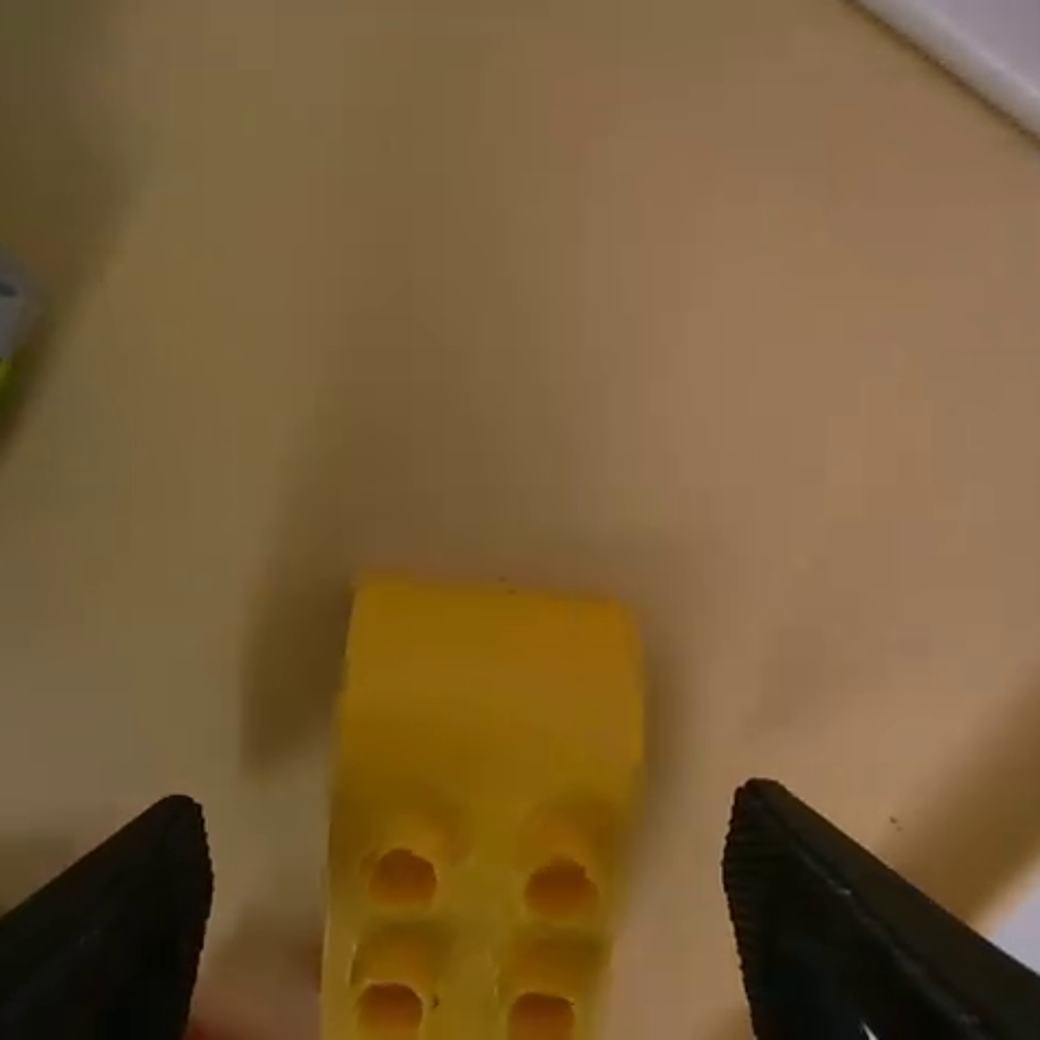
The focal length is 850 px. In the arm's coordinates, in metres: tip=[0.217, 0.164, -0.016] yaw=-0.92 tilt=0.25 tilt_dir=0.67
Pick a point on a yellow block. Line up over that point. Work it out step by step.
Yellow block: pixel (495, 705)
Where the gripper would land: (469, 835)
Offset right in the image ≈ 0.003 m
Offset up in the image ≈ 0.018 m
Image right, in the arm's axes = (cos(yaw), sin(yaw)) = (cos(-0.92), sin(-0.92)) = (0.606, -0.796)
Image up, in the arm's axes = (-sin(yaw), cos(yaw)) = (0.796, 0.606)
Move = offset right × image right + offset up × image up = 0.003 × (0.606, -0.796) + 0.018 × (0.796, 0.606) = (0.016, 0.009) m
Target = tip + move = (0.217, 0.164) + (0.016, 0.009) = (0.233, 0.173) m
Distance to move = √(0.016² + 0.009²) = 0.018 m
Lined up before the move (within 0.02 m)? 0.018 < 0.02, so yes
